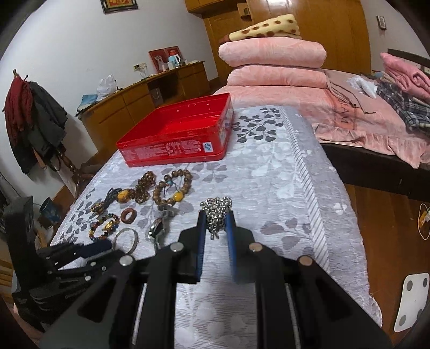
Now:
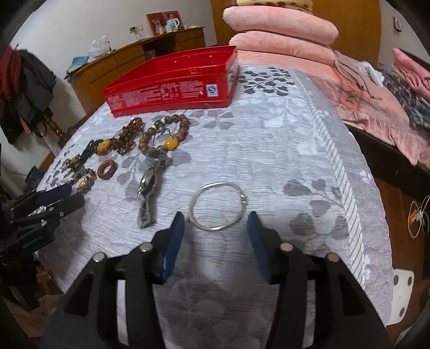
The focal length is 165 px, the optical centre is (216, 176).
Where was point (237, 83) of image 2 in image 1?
[232, 132]
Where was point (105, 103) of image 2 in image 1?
[118, 152]
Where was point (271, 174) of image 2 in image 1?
[253, 218]
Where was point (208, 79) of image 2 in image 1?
[204, 138]
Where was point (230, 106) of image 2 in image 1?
[225, 158]
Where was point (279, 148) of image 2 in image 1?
[261, 196]
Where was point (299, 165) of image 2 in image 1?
[277, 208]
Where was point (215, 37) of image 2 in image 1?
[216, 70]
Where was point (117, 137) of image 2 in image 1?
[134, 187]
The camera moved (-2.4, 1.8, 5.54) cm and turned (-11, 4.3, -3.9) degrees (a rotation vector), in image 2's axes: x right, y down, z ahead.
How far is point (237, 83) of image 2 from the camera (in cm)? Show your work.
Same point in image 1: (232, 132)
Lens distortion: too large to triangulate
Depth by eye: about 29.7 cm
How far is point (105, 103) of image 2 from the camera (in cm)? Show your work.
Same point in image 1: (118, 152)
Lens distortion: too large to triangulate
Depth by eye: about 36.7 cm
